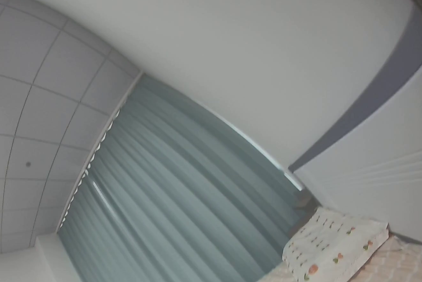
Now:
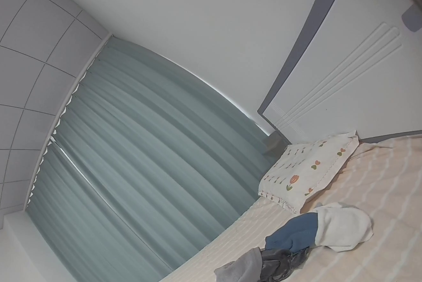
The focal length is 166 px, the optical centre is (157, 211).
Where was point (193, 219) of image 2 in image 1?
[216, 269]
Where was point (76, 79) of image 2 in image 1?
[110, 117]
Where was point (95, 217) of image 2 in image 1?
[121, 253]
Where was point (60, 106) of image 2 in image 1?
[95, 142]
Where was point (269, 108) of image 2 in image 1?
[301, 170]
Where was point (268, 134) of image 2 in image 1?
[299, 188]
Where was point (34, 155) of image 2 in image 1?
[68, 185]
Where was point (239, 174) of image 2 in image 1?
[265, 228]
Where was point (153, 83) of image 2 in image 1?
[183, 128]
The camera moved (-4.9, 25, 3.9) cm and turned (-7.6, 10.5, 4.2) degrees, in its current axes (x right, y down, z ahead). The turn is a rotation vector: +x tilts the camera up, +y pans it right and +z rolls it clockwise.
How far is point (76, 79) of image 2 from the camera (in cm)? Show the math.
In image 1: (110, 117)
Lens distortion: too large to triangulate
Estimated depth ≈ 170.1 cm
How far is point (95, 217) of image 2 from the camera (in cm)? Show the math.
In image 1: (121, 253)
Lens distortion: small
Without the rotation = (121, 253) rotated by (7.6, -10.5, -4.2) degrees = (91, 236)
Shift in y = 236 - 217 = 19 px
Pixels from centre = 236 - 211 = 25 px
Depth = (focal length × move down - pixels from centre × move ahead) / shift = (166 × 25 - 25 × 3.9) / 19 = (4150 - 97.5) / 19 = 4052.5 / 19 = 213.3 cm
